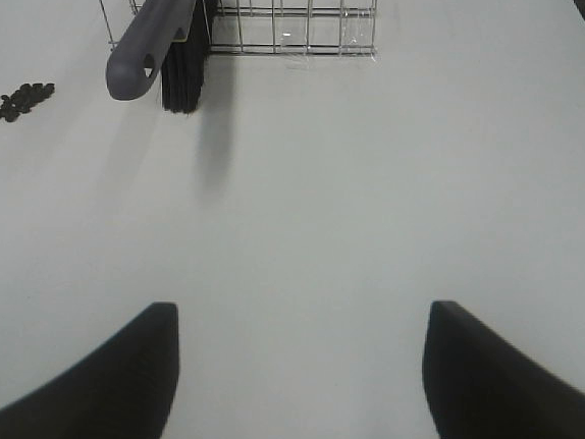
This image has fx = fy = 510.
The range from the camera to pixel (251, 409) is 336 millimeters.
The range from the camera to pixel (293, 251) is 408 millimeters.
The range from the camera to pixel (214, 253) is 407 millimeters.
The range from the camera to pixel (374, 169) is 461 millimeters.
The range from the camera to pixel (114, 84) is 165 millimeters.
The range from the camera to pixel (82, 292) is 388 millimeters.
